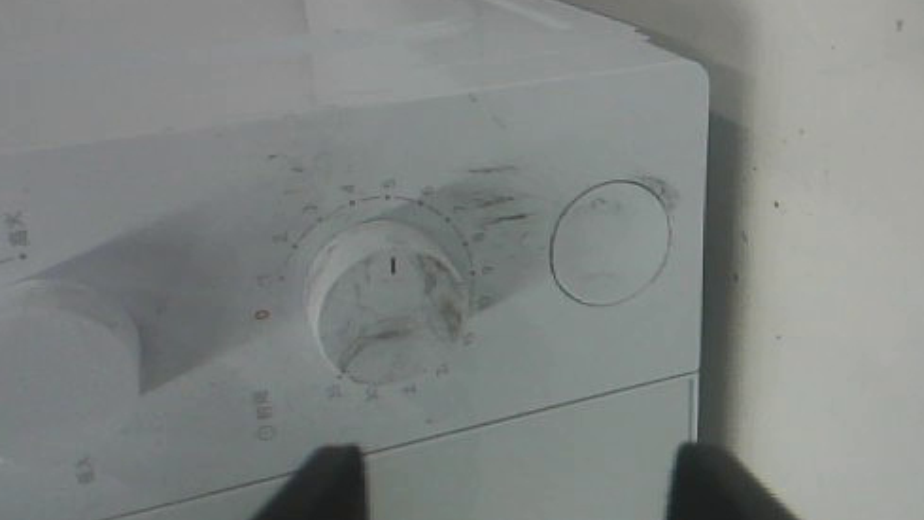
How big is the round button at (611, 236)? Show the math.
Physical size ≈ 3.6 cm
Endpoints: (611, 180), (611, 305)
Apparent size = 305 − 180 = 125 px
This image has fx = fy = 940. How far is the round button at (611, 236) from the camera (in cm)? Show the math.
Depth = focal length × physical size ÷ apparent size = 940 × 3.6 ÷ 125 = 27.1 cm
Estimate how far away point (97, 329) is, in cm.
19.8
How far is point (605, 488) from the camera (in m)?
0.287
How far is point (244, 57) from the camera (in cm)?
27.0
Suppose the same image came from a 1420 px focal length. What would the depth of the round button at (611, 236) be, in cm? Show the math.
Depth = focal length × physical size ÷ apparent size = 1420 × 3.6 ÷ 125 = 40.9 cm
